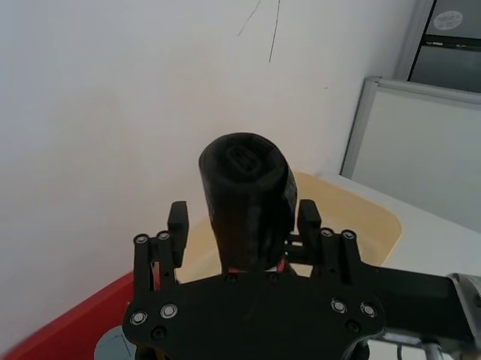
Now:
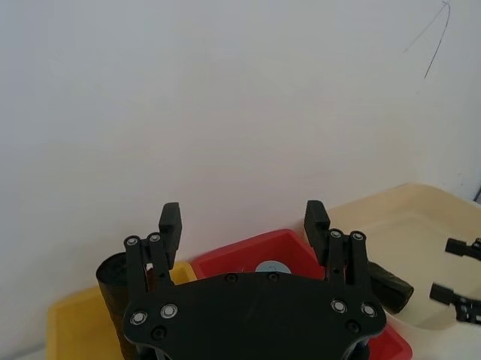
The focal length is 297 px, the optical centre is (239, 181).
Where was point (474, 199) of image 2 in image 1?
[340, 173]
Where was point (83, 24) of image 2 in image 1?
out of view
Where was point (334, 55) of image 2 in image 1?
[142, 43]
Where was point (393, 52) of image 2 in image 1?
[225, 36]
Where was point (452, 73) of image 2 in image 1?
[297, 56]
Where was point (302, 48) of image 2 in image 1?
[85, 35]
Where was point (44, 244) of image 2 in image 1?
out of view
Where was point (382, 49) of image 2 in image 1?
[211, 33]
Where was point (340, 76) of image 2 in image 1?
[161, 70]
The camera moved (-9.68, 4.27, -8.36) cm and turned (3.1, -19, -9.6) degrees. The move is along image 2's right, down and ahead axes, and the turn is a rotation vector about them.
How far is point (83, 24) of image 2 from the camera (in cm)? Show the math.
In image 1: out of view, so can't triangulate
Depth ≈ 24.6 cm
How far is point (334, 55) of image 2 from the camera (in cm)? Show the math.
In image 1: (142, 43)
Lens distortion: small
Without the rotation = (142, 43) rotated by (-3.1, 19, 9.6) degrees = (266, 62)
Parallax in x = 266 - 334 = -68 px
Pixels from centre = 266 - 239 = 27 px
Depth = (focal length × move right - pixels from centre × move ahead) / parallax = (297 × (-9.68) - 27 × (-8.36)) / (-68) = (-2874.96 - (-225.72)) / (-68) = -2649.24 / (-68) = 39.0 cm
